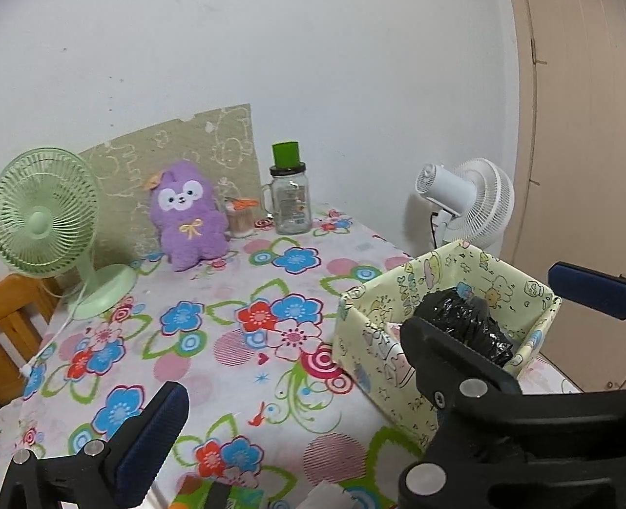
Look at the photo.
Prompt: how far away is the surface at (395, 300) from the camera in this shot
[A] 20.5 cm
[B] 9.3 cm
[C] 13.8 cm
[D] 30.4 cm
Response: D

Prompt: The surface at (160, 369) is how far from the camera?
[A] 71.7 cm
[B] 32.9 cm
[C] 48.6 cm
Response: B

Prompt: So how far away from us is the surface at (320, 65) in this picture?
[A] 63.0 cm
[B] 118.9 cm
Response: A

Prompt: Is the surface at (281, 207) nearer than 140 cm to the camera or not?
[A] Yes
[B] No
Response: A

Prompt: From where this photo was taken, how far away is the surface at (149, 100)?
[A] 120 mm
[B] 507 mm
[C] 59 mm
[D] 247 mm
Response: B

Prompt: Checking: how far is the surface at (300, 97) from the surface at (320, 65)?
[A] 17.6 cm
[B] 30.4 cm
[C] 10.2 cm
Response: C

